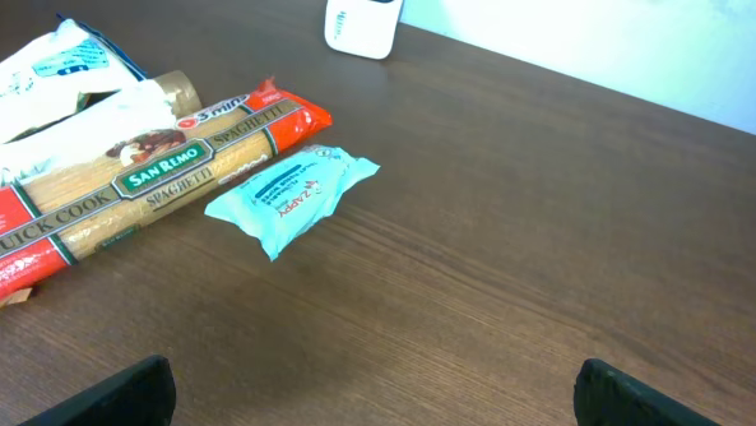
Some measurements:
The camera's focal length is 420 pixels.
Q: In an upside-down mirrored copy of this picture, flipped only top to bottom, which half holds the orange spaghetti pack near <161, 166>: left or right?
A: left
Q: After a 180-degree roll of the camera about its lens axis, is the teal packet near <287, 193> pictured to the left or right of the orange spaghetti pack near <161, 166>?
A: left
